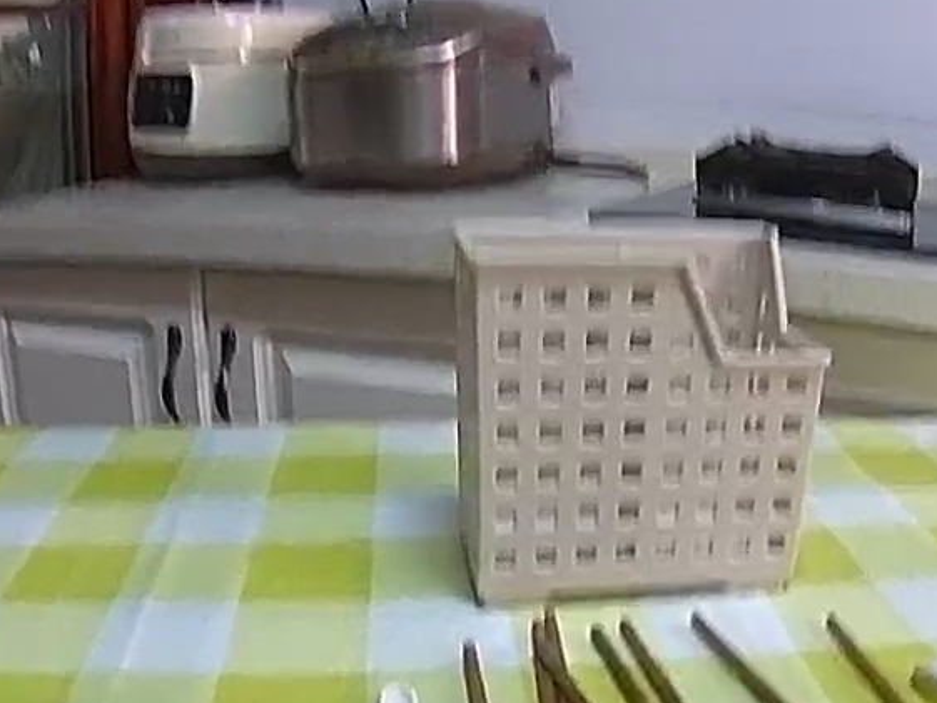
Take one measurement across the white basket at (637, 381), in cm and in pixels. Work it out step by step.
Real span ≈ 14.6 cm
Edge pixels: (458, 417), (817, 408)
Apparent span = √((817 − 458)² + (417 − 408)²) = 359 px
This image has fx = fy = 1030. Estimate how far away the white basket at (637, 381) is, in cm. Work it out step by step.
Depth = focal length × real span / apparent span = 1030 × 14.6 / 359 = 41.9 cm
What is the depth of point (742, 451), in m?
0.411
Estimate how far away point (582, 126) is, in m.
1.328
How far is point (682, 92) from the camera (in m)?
1.259
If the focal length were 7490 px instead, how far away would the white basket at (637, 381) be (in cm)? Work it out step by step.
Depth = focal length × real span / apparent span = 7490 × 14.6 / 359 = 304.6 cm
